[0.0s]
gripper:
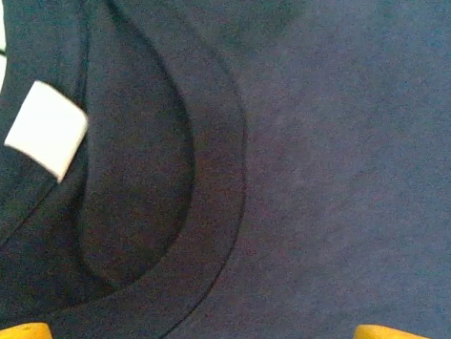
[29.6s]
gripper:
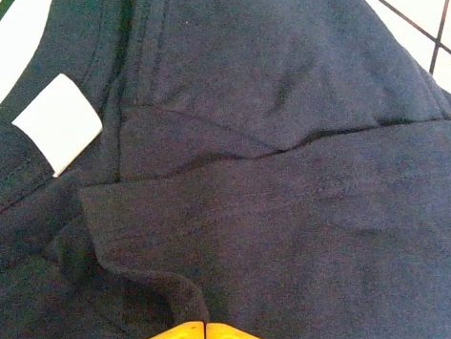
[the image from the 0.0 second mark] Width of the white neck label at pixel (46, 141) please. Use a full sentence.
In reality, the white neck label at pixel (46, 141) is 2.5 cm wide.
